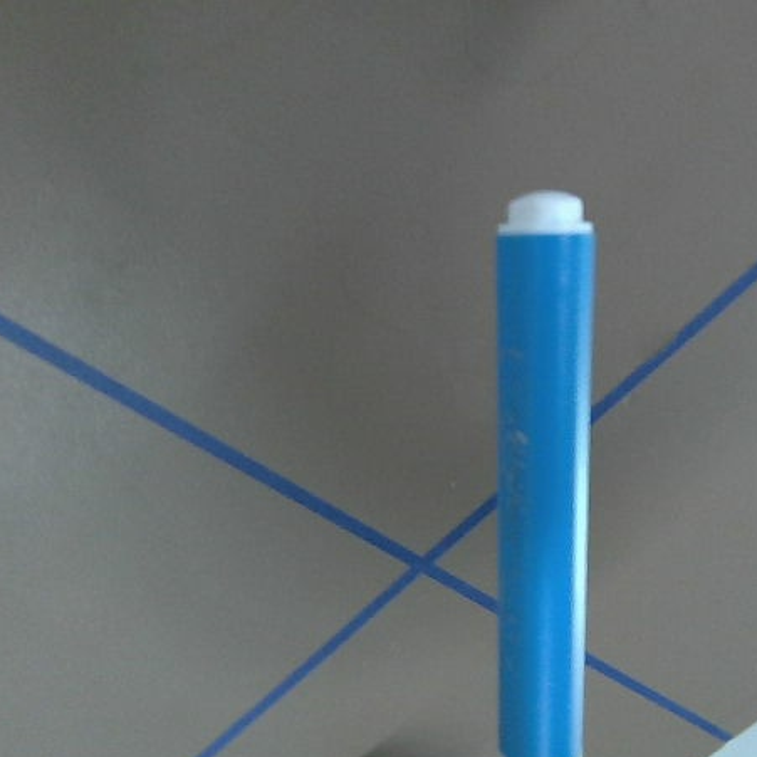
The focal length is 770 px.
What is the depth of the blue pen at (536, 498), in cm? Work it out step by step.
True size ≈ 1.4 cm
Edge pixels: (499, 498), (586, 498)
Size in pixels = 586 − 499 = 87 px
Distance from the camera = focal length × true size / size in pixels = 770 × 1.4 / 87 = 12.4 cm
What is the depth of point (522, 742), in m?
0.138
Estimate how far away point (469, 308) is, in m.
0.412
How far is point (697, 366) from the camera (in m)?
0.470
